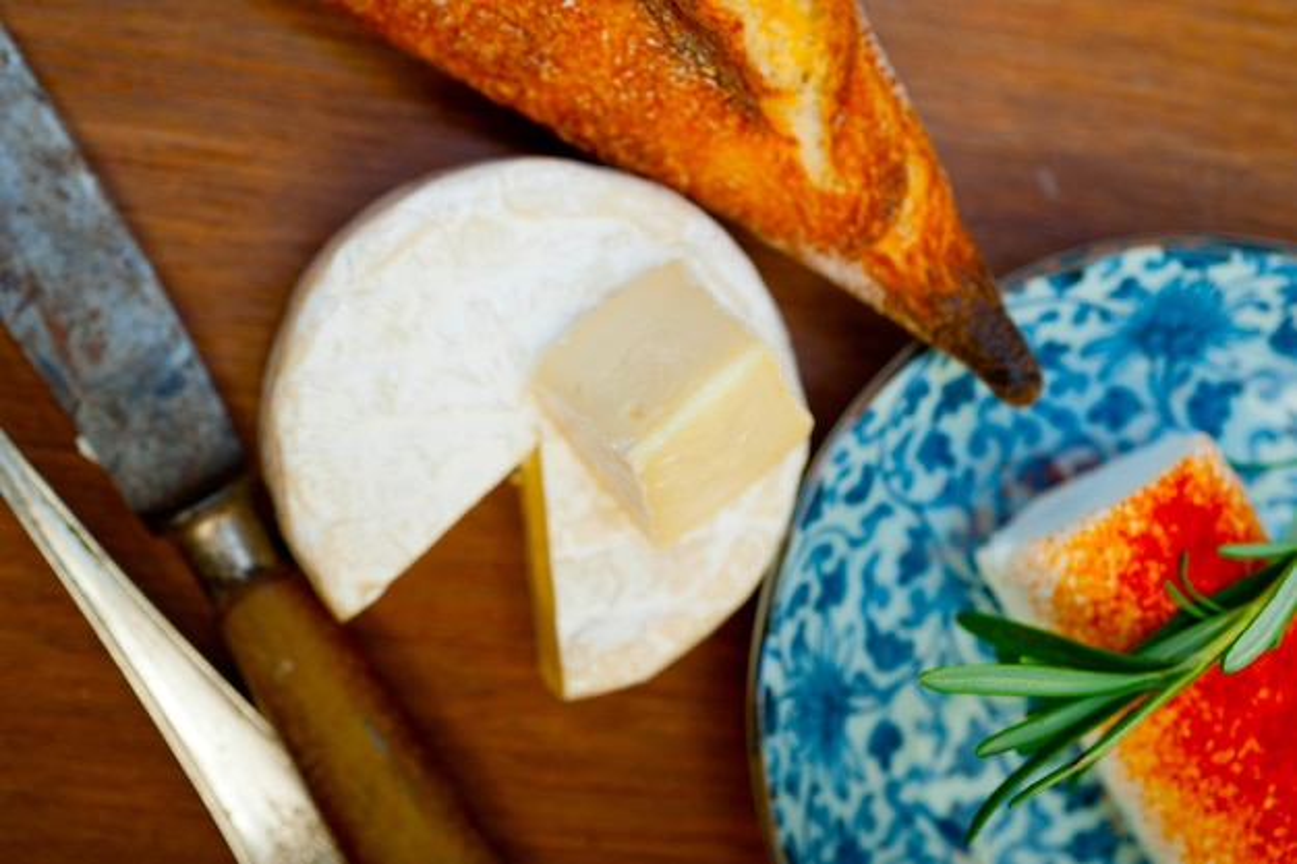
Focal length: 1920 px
Q: Could you check if the pale yellow cheese near x=670, y=400 is closer to the camera than 200 mm?
A: No
Q: At what distance from the camera does the green rosemary leaf near x=1034, y=680 appear?
A: ~352 mm
Q: Now find how far the cheese wedge near x=473, y=411 is from the pale yellow cheese near x=670, y=400.
A: ~43 mm
Q: I want to know how far the cheese wedge near x=473, y=411 is from the camera.
A: ~375 mm
Q: quick q: the point at x=1117, y=77 under 900 mm from the cam?
A: Yes
Q: depth of the point at x=829, y=98
A: ~364 mm
Q: Camera distance of the point at x=697, y=129?
A: ~370 mm
